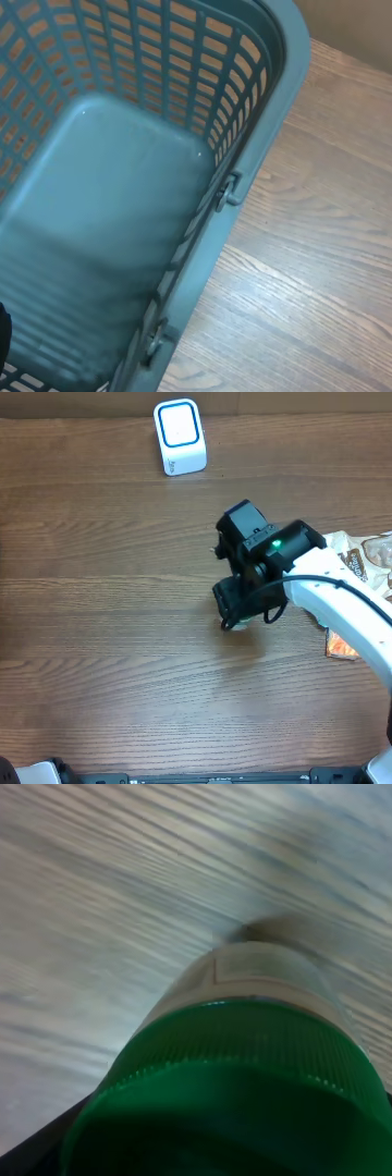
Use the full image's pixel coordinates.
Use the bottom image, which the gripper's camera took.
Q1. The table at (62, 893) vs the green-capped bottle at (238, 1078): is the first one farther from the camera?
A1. yes

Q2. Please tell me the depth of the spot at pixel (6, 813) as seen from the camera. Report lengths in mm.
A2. approximately 185 millimetres

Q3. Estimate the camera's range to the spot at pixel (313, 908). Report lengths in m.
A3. approximately 0.160 metres

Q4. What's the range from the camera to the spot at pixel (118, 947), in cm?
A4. approximately 19.3 centimetres

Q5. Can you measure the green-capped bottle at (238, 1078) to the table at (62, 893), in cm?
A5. approximately 16.7 centimetres

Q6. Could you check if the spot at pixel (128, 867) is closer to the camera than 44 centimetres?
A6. yes

